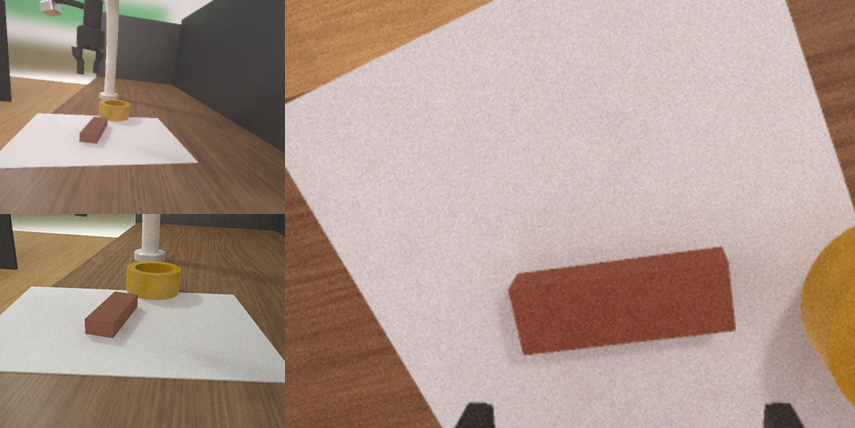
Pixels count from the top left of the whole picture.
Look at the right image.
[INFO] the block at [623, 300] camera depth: 28.7cm
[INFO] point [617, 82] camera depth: 27.7cm
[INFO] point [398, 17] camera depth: 92.2cm
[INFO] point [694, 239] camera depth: 29.6cm
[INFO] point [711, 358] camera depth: 31.6cm
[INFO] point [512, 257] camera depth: 31.5cm
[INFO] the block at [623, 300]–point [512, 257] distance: 7.4cm
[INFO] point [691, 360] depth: 31.9cm
